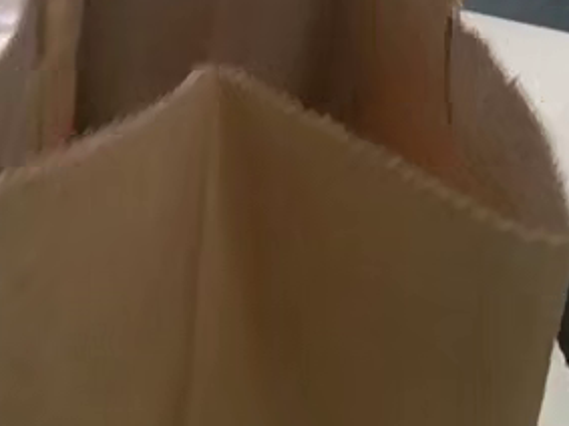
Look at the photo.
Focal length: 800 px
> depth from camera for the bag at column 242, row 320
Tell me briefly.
The depth is 0.090 m.
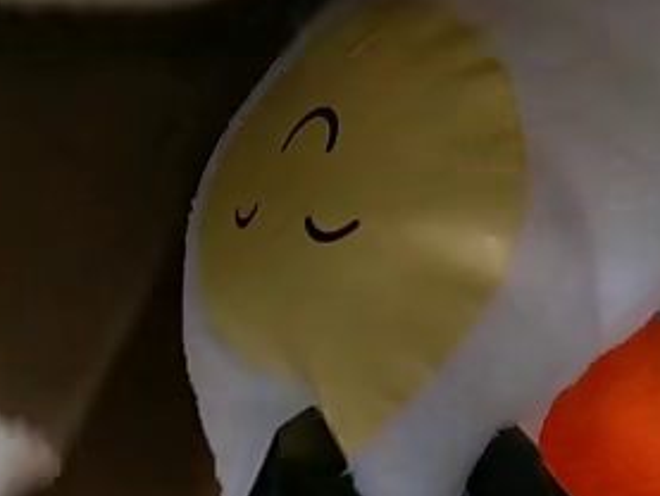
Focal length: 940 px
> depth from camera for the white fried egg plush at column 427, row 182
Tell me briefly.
The depth is 0.083 m.
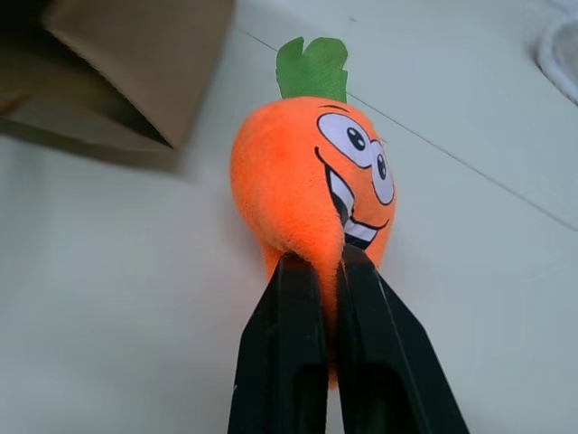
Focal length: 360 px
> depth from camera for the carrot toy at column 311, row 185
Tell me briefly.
The depth is 0.091 m.
